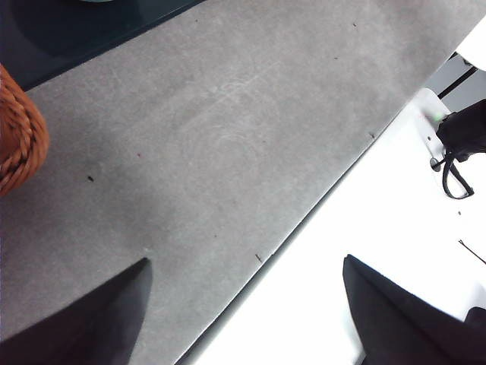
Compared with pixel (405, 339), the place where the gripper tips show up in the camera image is higher.
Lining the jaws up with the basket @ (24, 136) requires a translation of 0.134 m left and 0.025 m up.
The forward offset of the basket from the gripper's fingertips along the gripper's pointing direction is 0.098 m.
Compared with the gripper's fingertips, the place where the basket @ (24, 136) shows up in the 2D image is higher.
